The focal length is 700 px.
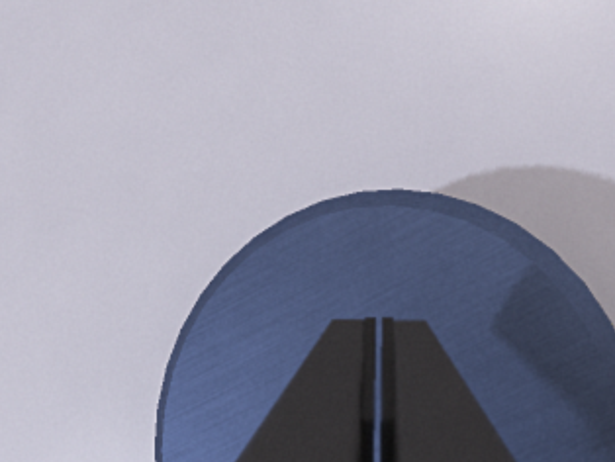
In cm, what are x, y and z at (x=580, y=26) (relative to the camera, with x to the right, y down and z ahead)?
(6.1, -4.6, 15.0)

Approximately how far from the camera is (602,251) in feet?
0.457

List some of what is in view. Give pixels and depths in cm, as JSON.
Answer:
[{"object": "can", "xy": [484, 323], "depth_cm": 11.1}]

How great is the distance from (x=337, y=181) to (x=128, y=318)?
0.201 feet

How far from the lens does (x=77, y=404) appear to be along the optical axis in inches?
6.94

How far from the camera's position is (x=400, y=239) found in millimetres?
119

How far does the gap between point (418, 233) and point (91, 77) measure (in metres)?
0.117

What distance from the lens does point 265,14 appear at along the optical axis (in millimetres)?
179

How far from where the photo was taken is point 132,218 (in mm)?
181

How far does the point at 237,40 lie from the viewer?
0.181 metres

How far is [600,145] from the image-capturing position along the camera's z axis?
0.143 metres

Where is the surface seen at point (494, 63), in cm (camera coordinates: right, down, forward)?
(4.3, -3.8, 15.5)

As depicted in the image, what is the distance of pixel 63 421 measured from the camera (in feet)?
0.579

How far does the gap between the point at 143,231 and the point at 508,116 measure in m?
0.093
